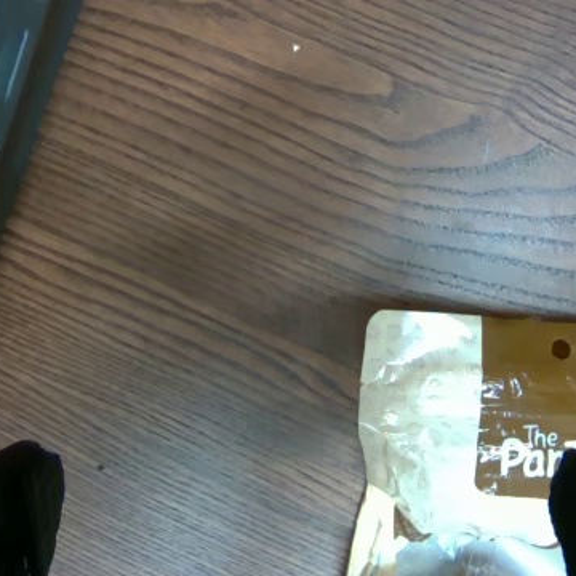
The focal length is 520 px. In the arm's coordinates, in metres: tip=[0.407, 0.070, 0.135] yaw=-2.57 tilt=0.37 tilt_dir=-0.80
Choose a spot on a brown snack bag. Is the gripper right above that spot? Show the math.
Brown snack bag: at (495, 392)
Spot straight below the gripper: (320, 334)
Gap right in the picture ≈ 0.066 m
Gap up in the picture ≈ -0.013 m
Picture right, in the arm's axes = (cos(yaw), sin(yaw)) = (cos(-2.57), sin(-2.57)) = (-0.841, -0.541)
Picture up, in the arm's axes = (-sin(yaw), cos(yaw)) = (0.541, -0.841)
Move = gap right * picture right + gap up * picture up = 0.066 * (-0.841, -0.541) + (-0.013) * (0.541, -0.841) = (-0.063, -0.025) m
Target = tip + move = (0.407, 0.070) + (-0.063, -0.025) = (0.344, 0.045) m
Distance to move = sqrt((-0.063)^2 + (-0.025)^2) = 0.068 m
Lined up (within 0.02 m)? 0.068 >= 0.02, so no
